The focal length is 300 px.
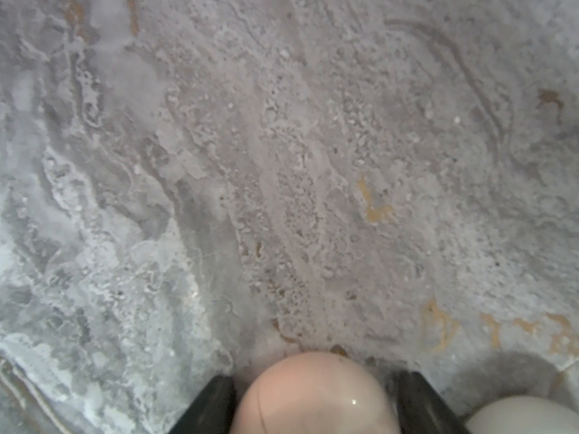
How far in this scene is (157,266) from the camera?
3.76 inches

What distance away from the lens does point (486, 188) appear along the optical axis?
0.087 metres

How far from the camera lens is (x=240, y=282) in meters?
0.095

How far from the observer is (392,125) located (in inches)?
3.44

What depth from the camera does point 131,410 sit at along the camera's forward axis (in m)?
0.101

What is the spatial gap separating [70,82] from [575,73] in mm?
148

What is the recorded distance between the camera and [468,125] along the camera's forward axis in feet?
0.282

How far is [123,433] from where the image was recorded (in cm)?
10.2

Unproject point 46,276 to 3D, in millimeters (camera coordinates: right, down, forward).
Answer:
(-72, 16, 98)

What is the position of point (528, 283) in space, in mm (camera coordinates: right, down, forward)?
(76, 20, 89)

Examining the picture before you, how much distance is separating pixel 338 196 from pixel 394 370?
2.17 inches

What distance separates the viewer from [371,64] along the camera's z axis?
0.086 metres

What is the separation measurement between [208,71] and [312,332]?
0.079 meters

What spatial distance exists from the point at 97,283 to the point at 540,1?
153 mm

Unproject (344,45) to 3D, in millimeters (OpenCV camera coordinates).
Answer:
(16, -47, 86)

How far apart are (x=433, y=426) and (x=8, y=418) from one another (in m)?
0.126

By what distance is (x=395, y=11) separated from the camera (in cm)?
8.4

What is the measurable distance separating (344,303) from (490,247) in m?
0.049
